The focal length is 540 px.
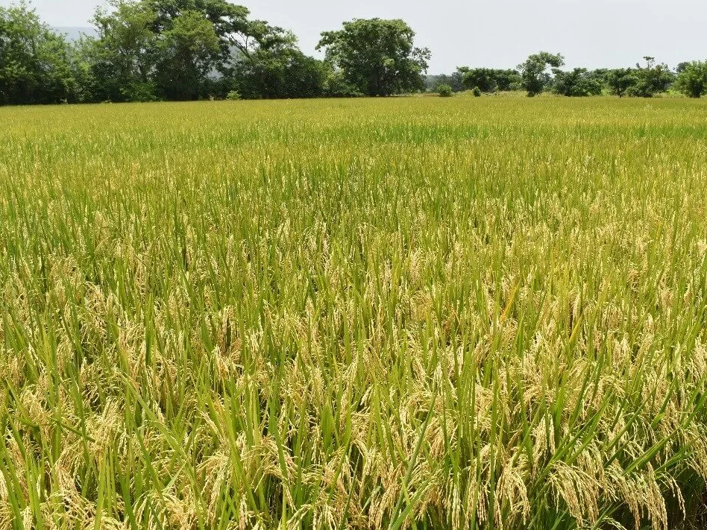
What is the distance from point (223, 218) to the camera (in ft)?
9.46

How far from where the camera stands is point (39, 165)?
528cm

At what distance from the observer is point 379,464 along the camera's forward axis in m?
1.09

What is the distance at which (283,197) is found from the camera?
3607 mm

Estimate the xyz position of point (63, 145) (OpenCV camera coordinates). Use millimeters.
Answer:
(-3942, -1627, 7294)

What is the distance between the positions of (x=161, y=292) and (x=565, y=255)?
1693 mm

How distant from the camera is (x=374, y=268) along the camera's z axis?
6.88 feet

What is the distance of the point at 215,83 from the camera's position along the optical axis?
48569mm

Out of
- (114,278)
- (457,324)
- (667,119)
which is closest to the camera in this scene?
(457,324)

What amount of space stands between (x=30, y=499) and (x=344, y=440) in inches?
22.7

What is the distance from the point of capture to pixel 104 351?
4.78 ft

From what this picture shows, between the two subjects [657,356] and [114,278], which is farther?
[114,278]

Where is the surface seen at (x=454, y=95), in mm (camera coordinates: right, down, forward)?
(10462, -17534, 55197)

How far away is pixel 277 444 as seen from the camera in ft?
3.48

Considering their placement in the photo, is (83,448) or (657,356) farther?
(657,356)

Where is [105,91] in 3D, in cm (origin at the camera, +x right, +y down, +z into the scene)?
(-1927, -1352, 4154)

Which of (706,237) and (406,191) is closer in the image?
(706,237)

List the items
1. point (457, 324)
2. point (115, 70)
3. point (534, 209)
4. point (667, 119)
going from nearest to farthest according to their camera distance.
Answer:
point (457, 324), point (534, 209), point (667, 119), point (115, 70)

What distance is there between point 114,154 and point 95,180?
2.25 meters

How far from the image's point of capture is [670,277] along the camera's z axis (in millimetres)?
2165

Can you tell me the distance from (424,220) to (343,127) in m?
6.71

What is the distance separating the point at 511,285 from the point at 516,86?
71265 millimetres

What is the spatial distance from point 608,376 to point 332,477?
2.53 ft
